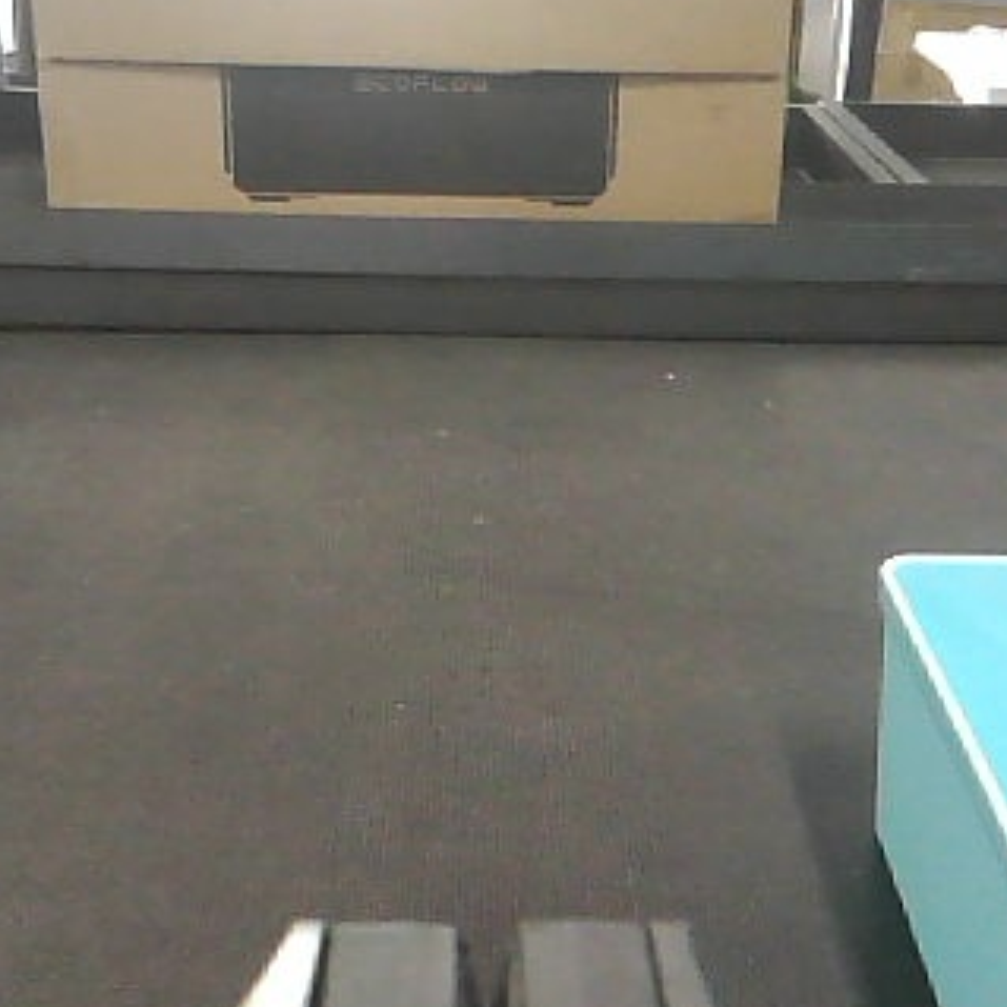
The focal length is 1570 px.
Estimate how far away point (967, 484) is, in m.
0.790
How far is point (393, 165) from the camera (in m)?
0.929
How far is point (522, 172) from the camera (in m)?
0.934
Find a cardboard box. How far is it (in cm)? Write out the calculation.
Pixel: (273, 52)
Endpoints: (42, 56), (787, 56)
Span in pixels = 787 - 42 = 745 px
Physical span: about 43.5 cm
Depth = focal length * physical span / span in pixels = 1570 * 43.5 / 745 = 91.7 cm
